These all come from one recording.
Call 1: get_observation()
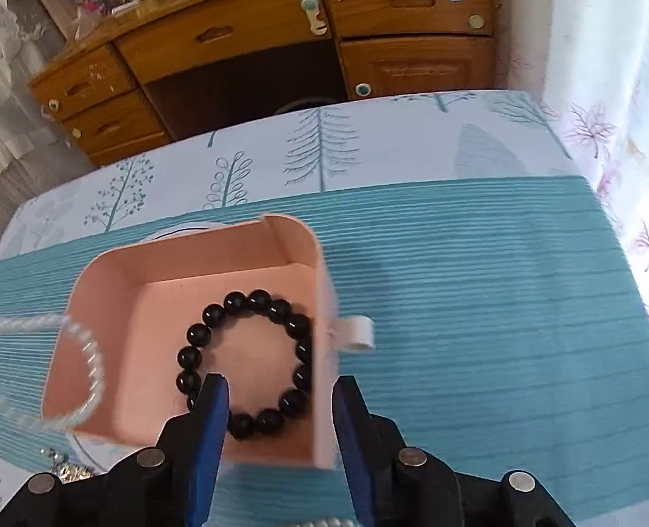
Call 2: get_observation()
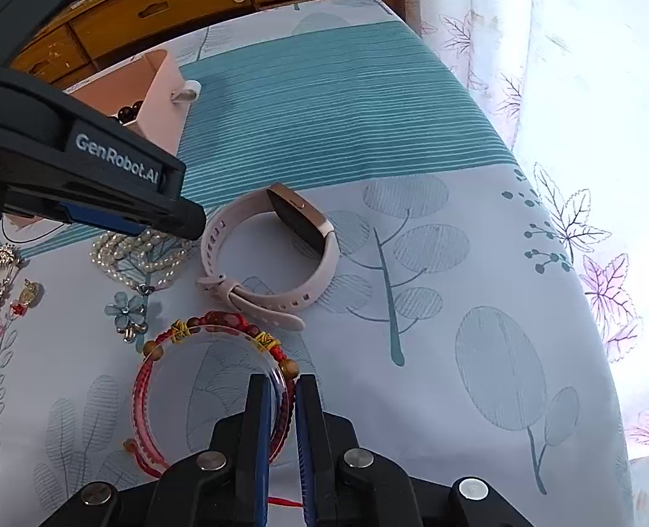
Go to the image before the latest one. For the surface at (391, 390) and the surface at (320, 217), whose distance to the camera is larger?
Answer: surface at (320, 217)
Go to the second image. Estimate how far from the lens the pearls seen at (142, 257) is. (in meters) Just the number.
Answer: 0.195
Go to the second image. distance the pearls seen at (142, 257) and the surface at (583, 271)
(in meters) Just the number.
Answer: 0.388
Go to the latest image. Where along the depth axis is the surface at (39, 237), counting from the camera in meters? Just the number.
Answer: 0.230
